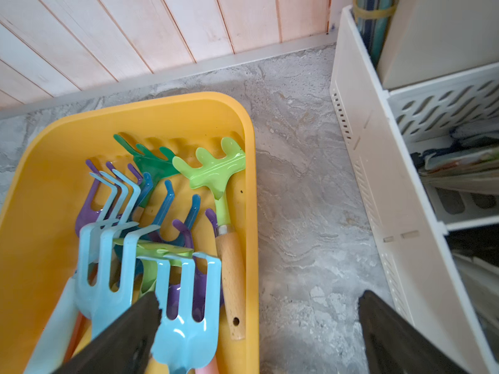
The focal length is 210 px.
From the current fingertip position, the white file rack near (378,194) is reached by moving 0.09 metres right, 0.01 metres up and 0.08 metres forward.
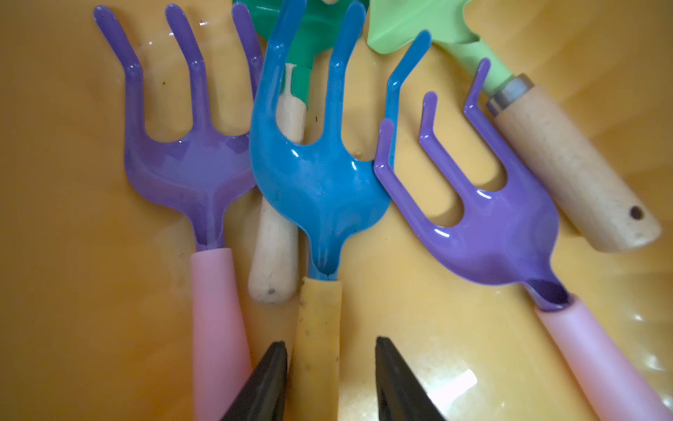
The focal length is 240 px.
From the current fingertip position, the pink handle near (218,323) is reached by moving 0.05 metres left, 0.01 metres up and 0.00 metres forward.
